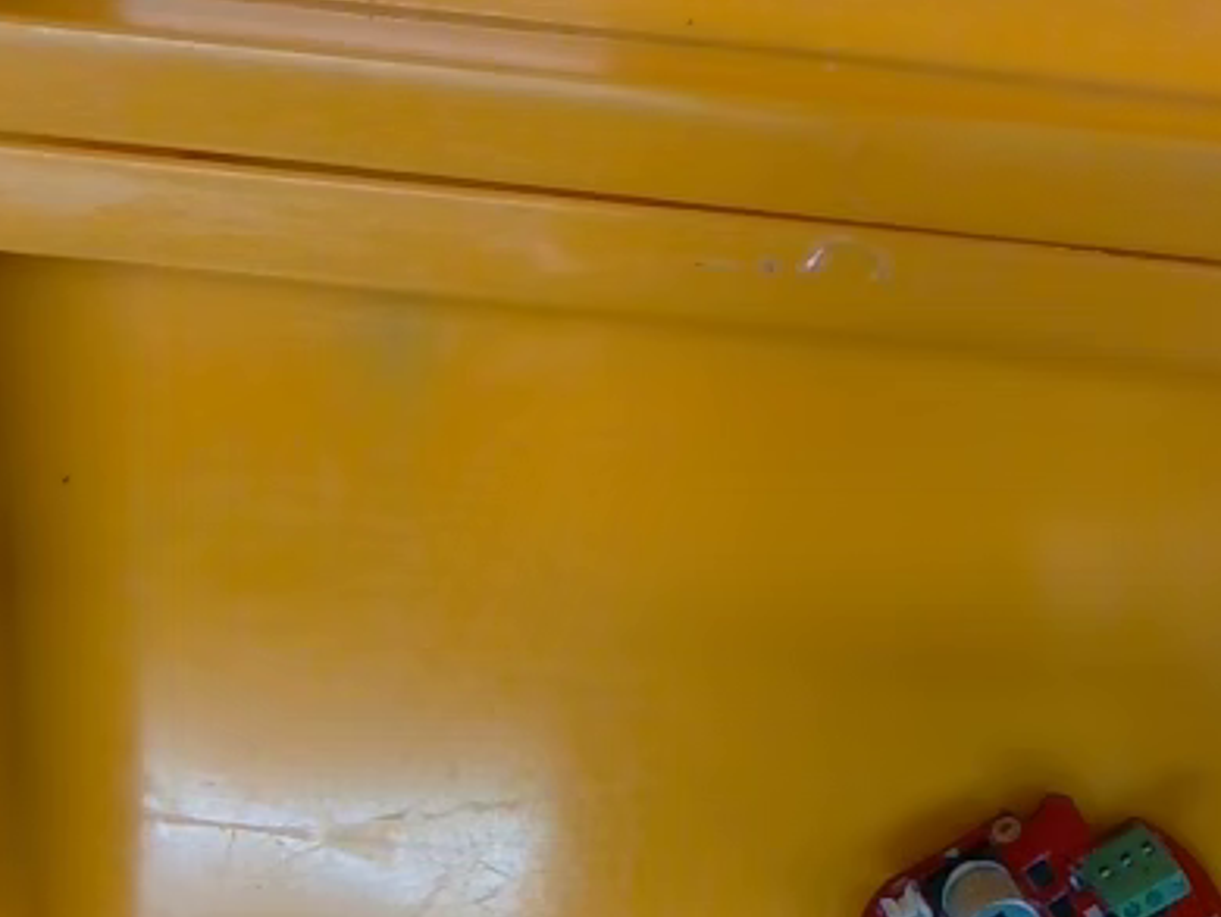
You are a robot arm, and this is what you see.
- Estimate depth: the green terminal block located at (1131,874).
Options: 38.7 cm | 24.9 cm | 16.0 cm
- 24.9 cm
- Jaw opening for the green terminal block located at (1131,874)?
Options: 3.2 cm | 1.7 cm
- 1.7 cm
